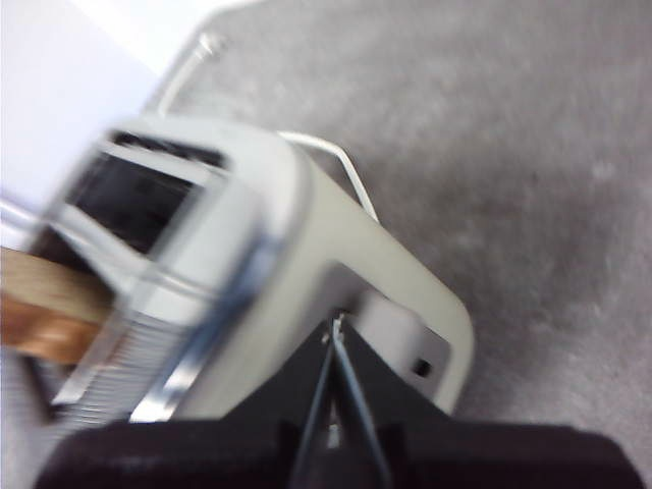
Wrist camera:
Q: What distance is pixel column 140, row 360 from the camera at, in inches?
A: 5.8 in.
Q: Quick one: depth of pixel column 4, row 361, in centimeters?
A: 22.4 cm.
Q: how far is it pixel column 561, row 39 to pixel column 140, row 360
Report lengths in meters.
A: 0.359 m.
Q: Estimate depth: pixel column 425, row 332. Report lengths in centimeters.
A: 21.0 cm.
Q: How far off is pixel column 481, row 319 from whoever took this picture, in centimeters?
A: 28.0 cm.
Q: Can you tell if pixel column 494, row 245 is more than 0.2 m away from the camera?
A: Yes.
